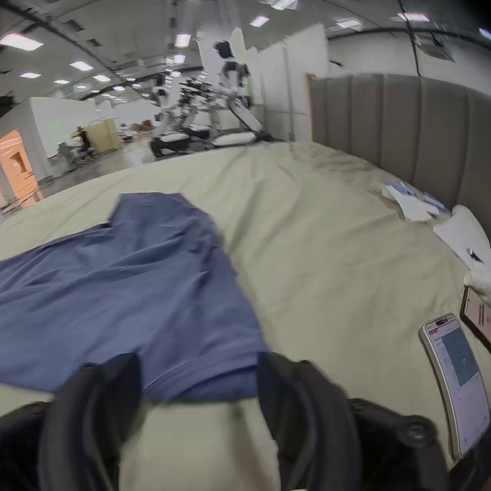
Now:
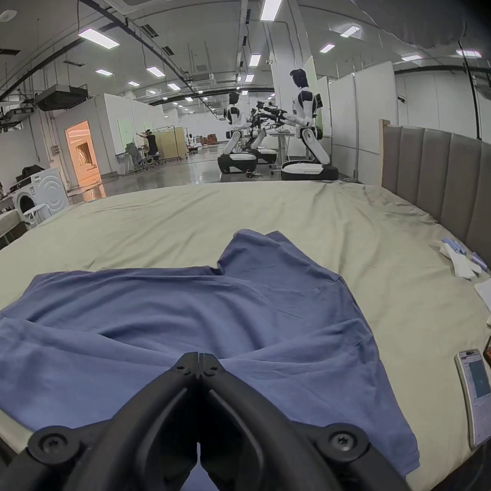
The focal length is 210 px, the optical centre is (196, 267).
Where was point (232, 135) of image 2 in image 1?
[162, 117]
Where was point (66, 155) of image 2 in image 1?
out of view
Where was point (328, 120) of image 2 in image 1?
[259, 89]
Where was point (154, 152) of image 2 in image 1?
[87, 148]
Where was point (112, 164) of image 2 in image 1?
[46, 168]
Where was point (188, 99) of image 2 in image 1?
[118, 88]
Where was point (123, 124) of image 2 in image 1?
[52, 125]
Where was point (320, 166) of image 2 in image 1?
[251, 134]
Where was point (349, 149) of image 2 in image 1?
[283, 115]
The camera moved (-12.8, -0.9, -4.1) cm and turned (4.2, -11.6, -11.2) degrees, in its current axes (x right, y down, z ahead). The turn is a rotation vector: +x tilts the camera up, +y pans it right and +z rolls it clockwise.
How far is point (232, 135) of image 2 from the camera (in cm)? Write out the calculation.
Same point in image 1: (162, 117)
Lens distortion: too large to triangulate
Estimated depth ≈ 333.0 cm
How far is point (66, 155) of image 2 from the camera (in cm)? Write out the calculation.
Same point in image 1: out of view, so can't triangulate
Estimated depth ≈ 617.0 cm
